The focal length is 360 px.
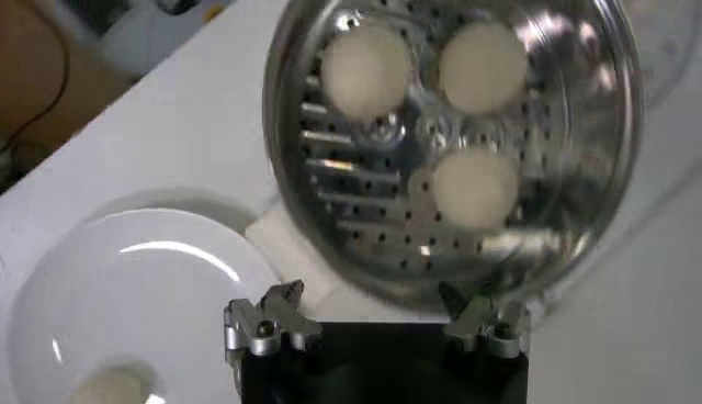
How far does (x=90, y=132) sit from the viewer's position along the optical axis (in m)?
0.418

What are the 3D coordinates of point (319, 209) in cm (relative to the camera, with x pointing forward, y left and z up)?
(31.7, 3.1, -0.5)

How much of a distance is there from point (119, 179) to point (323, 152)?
27.7 cm

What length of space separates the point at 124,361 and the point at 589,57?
598mm

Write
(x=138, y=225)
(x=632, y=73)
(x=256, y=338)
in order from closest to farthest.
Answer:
(x=256, y=338) < (x=632, y=73) < (x=138, y=225)

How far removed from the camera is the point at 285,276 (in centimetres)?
27.2

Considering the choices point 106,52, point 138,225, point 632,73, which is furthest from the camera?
point 106,52

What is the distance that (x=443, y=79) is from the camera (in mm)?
312

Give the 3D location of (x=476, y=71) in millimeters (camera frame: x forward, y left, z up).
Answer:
(294, -100, 108)

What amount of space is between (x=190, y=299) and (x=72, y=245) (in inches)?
5.57

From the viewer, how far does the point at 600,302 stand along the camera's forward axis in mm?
541

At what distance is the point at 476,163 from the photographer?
0.986 feet

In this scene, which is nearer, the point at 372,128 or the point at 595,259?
the point at 372,128

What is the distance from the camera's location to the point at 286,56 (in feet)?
0.920

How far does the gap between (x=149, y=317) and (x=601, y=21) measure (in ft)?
1.818

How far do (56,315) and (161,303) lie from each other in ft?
0.372

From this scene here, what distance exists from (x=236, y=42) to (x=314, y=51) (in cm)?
18.4

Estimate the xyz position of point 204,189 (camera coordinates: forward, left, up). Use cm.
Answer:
(44.3, 18.6, 1.8)

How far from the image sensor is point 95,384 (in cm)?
41.6

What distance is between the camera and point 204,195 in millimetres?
444

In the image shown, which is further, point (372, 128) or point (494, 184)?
point (372, 128)

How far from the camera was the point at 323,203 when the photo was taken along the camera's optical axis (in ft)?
1.052

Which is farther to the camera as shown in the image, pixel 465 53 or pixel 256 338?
pixel 465 53
